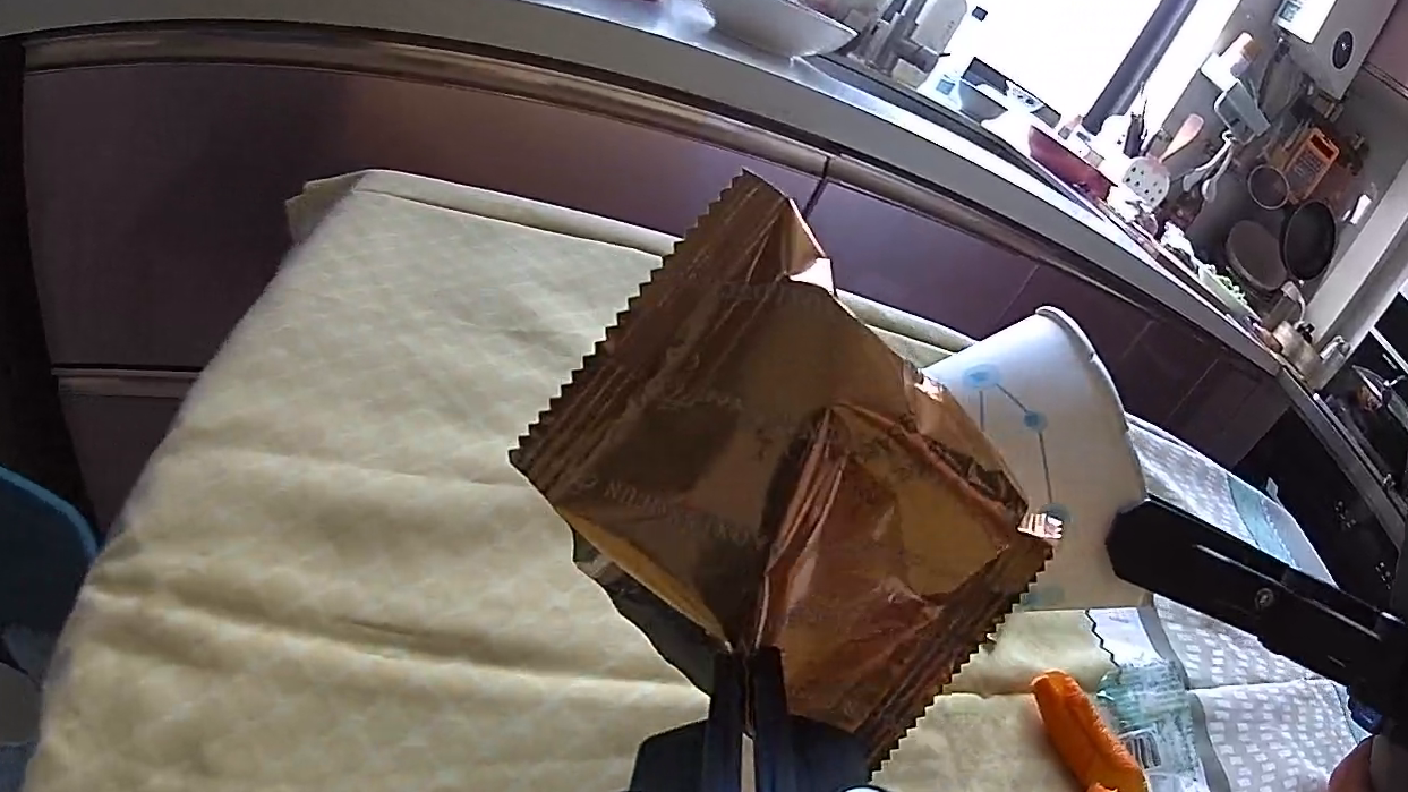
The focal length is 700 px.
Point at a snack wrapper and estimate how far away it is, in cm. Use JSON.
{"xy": [743, 449], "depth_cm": 10.5}
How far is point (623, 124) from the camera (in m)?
0.488
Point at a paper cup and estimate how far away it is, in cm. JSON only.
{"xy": [1039, 392], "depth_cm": 15.5}
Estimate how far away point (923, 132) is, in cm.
61.6
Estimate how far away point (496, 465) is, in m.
0.212
